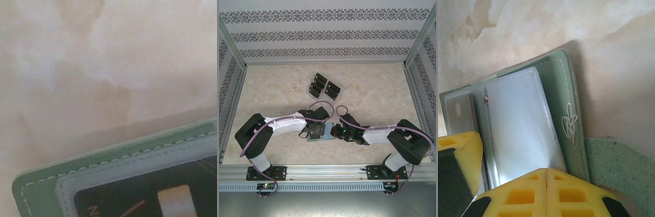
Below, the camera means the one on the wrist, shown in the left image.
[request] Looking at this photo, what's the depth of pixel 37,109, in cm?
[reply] about 11 cm
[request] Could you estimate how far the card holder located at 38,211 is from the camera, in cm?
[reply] about 10 cm
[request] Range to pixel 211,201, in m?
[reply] about 0.09 m
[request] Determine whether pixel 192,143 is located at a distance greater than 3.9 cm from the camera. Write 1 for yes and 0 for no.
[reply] 1
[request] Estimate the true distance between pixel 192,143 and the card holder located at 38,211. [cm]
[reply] about 5 cm
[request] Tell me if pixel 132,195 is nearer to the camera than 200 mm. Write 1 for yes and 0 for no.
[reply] 1
